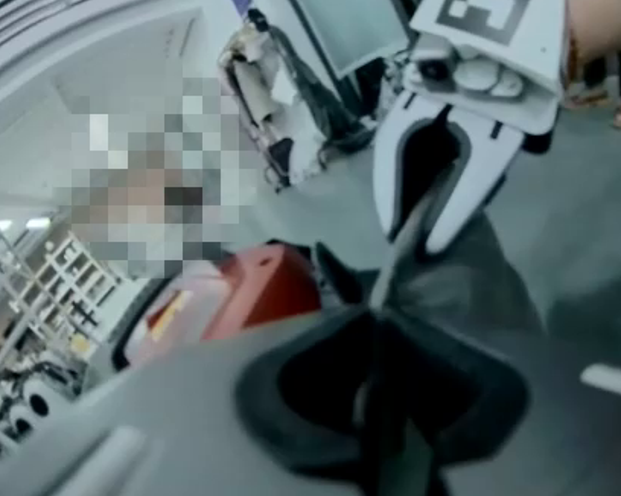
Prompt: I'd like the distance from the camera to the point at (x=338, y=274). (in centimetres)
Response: 15.2

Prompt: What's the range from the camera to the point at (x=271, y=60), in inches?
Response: 62.7

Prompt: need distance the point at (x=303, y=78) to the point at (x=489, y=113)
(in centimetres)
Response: 187.2

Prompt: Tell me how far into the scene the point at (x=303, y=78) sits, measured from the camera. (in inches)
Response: 58.8

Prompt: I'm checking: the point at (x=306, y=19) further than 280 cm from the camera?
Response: no

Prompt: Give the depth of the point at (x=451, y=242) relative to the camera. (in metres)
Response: 0.131

